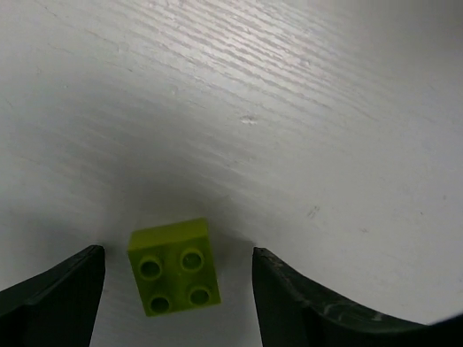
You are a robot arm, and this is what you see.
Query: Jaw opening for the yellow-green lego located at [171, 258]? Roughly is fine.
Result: Around 3 cm across.
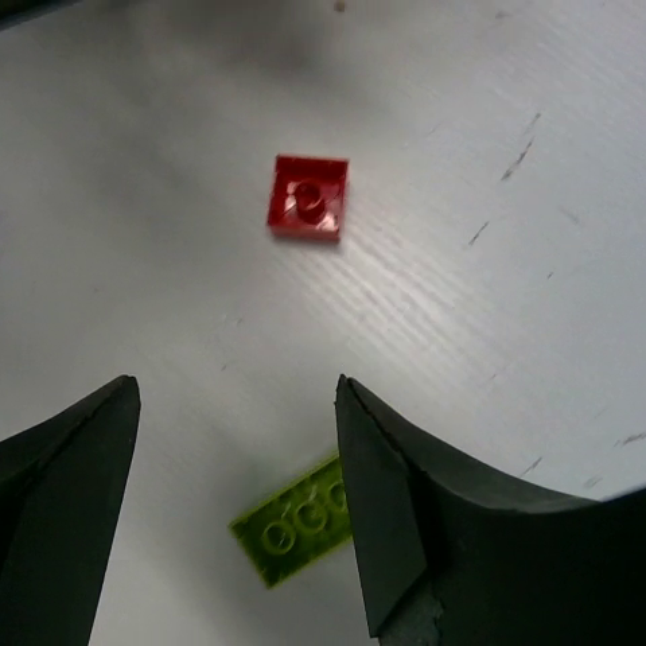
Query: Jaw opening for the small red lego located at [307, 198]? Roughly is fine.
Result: Around 3 cm across.
